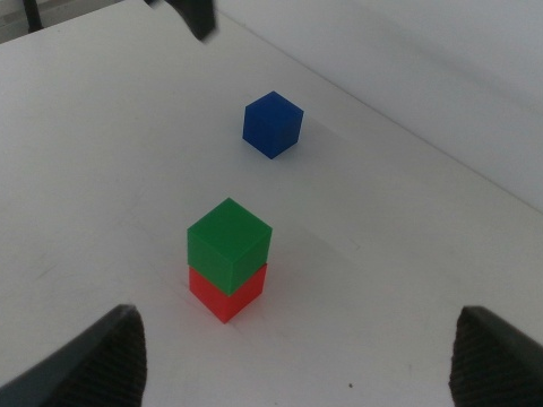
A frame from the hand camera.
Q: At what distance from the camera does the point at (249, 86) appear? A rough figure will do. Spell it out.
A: Seventy centimetres.
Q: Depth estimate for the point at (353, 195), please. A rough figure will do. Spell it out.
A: Sixty centimetres.
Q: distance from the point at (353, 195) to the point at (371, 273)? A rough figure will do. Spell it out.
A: Ten centimetres.
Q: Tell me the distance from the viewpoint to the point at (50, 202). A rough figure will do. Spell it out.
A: Fifty-four centimetres.
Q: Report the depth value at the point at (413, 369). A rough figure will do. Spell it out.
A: Forty-eight centimetres.
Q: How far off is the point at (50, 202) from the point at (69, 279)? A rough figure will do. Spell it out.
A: Ten centimetres.
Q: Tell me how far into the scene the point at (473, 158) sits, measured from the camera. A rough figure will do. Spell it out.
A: Sixty-six centimetres.
